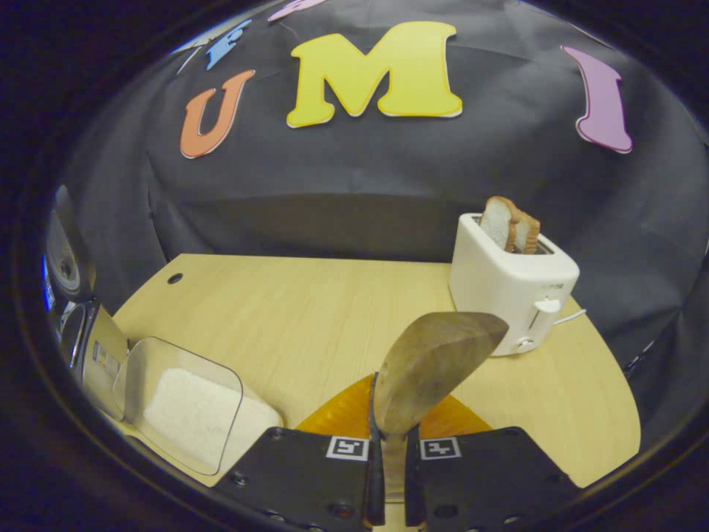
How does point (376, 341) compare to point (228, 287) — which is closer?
point (376, 341)

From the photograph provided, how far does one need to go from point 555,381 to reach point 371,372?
0.265m

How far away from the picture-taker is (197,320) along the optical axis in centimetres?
39.7

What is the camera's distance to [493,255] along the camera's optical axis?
0.828ft

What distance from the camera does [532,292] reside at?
21.2 cm

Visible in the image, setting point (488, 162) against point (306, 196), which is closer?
point (488, 162)

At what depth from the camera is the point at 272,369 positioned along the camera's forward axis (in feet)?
0.982

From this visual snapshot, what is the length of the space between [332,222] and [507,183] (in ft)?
1.190

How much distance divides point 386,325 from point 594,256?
1.661 feet

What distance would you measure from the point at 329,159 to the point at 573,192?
0.483 m

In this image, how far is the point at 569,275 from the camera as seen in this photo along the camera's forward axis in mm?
196

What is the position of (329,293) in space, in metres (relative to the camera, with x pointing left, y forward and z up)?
(0.047, 0.455, -0.058)

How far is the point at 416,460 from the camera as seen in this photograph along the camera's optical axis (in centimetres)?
5.2

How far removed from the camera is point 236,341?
348 mm

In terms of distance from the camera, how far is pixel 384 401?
7.6 cm

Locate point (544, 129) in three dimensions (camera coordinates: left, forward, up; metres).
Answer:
(-0.300, 0.251, 0.278)

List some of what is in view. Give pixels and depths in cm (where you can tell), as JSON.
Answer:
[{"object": "toaster", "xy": [511, 292], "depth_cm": 22.5}, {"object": "clear tray", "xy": [179, 406]}]
